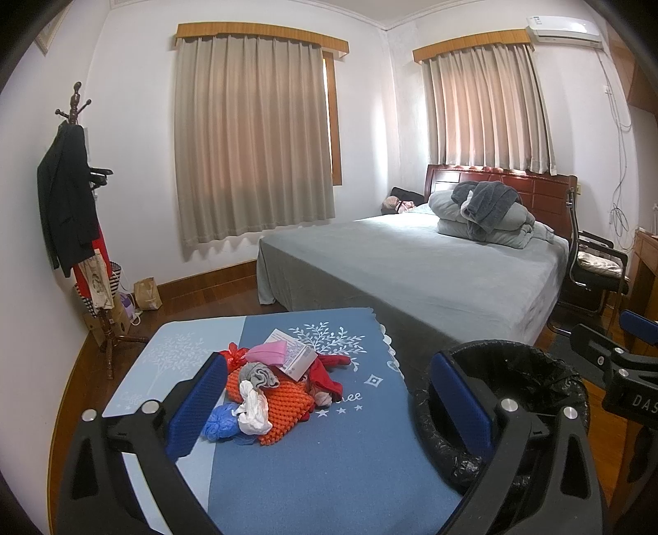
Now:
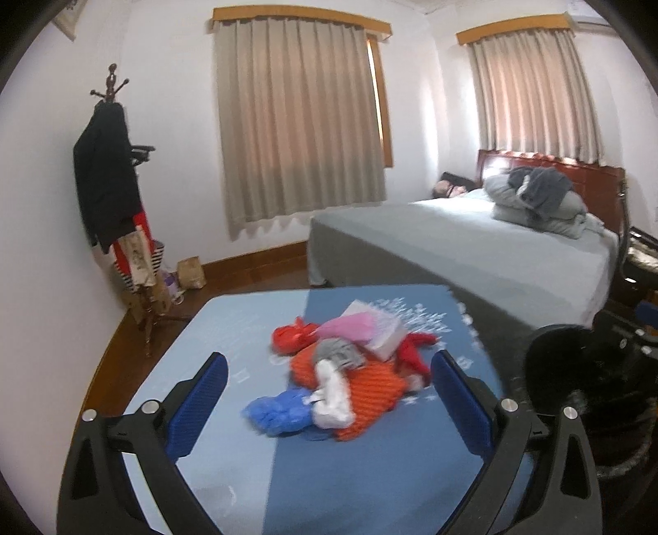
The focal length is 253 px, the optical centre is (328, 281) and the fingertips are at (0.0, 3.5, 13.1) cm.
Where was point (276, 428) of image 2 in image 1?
[212, 434]
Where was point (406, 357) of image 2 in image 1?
[315, 377]
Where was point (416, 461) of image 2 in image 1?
[324, 462]
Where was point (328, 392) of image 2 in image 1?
[248, 406]
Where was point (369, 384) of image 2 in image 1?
[283, 400]
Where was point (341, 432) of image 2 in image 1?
[262, 438]
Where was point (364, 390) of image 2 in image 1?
[279, 405]
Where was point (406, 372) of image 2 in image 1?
[316, 390]
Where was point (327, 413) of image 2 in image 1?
[248, 422]
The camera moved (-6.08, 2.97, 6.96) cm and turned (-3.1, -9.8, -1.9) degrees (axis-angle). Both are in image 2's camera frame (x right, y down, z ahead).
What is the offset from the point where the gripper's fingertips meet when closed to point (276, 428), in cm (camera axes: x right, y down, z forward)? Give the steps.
Same point in image 1: (212, 434)
Lens distortion: too large to triangulate
Depth by eye ≈ 24.4 cm
Right of the camera ≈ -5.9 cm
Down from the camera ≈ 16.4 cm
Offset = (right, down, depth) − fingertips = (-5.9, 16.4, 24.4) − (0.0, 3.5, 13.1) = (-5.9, 12.9, 11.3) cm
Between the fingers? no
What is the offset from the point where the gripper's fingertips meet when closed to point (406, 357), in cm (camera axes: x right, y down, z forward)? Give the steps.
Same point in image 1: (315, 377)
Lens distortion: too large to triangulate
Depth by eye ≈ 29.4 cm
Right of the camera ≈ 9.7 cm
Down from the camera ≈ 9.4 cm
Offset = (right, down, depth) − fingertips = (9.7, 9.4, 29.4) − (0.0, 3.5, 13.1) = (9.7, 5.9, 16.3) cm
Between the fingers? no
